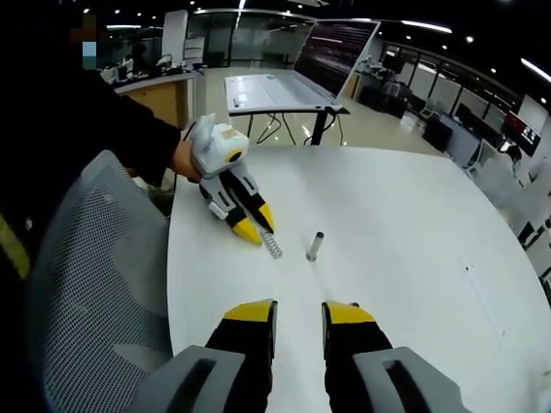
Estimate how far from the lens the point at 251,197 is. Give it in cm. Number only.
32.6
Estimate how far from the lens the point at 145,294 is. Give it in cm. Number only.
23.2
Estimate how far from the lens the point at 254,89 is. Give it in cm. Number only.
48.1
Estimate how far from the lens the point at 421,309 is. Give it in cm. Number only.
24.8
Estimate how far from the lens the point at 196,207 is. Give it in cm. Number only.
36.5
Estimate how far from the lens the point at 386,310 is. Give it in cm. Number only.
25.1
